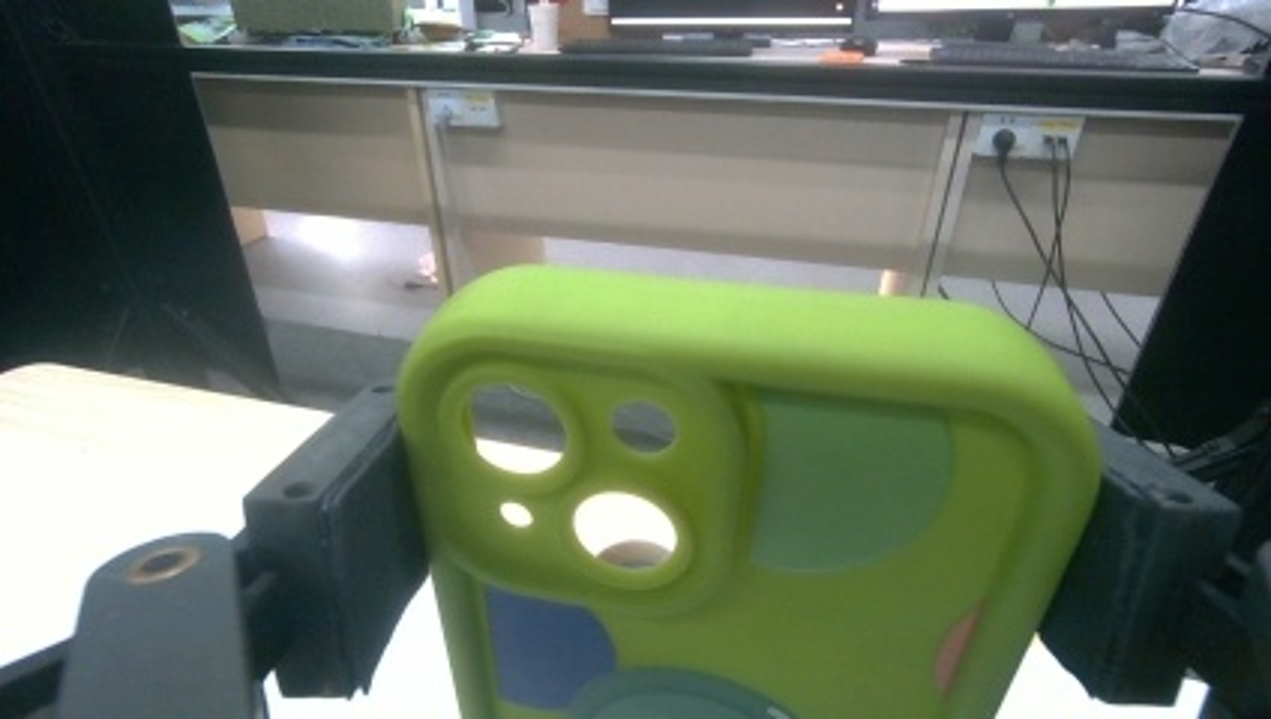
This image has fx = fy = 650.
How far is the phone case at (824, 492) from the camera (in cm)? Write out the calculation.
True size ≈ 7.8 cm
Endpoints: (418, 492), (1095, 492)
Size in pixels = 1095 - 418 = 677 px
Distance from the camera = focal length * true size / size in pixels = 650 * 7.8 / 677 = 7.5 cm
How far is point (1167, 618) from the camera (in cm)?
6.9
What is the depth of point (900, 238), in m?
1.413
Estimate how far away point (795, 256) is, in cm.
150.0
